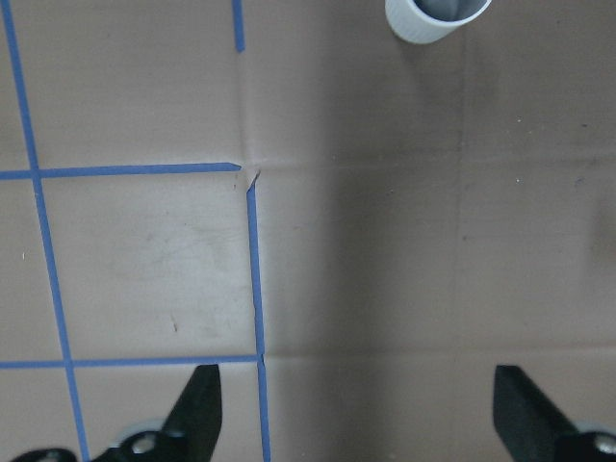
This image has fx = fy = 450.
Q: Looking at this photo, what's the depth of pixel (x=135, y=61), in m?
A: About 0.445 meters from the camera.
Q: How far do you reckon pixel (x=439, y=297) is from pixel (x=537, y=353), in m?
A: I get 0.136 meters.
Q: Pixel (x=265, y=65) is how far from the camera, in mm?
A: 445 millimeters, roughly.
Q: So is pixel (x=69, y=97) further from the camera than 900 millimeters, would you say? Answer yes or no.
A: No
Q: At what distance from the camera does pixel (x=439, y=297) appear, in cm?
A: It's roughly 49.9 centimeters from the lens.
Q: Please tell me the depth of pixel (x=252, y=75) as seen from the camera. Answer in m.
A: 0.447 meters, roughly.
